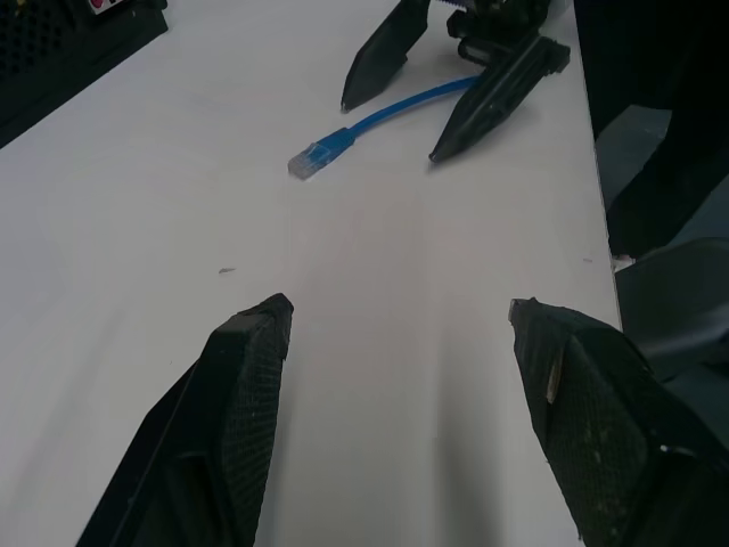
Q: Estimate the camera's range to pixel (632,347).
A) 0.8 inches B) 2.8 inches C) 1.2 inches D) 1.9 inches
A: B) 2.8 inches
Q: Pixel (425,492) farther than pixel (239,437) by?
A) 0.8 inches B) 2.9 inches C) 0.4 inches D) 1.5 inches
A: B) 2.9 inches
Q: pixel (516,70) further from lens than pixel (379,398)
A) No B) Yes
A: B) Yes
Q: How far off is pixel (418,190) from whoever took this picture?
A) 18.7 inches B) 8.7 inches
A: B) 8.7 inches
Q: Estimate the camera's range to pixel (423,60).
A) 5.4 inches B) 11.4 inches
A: B) 11.4 inches
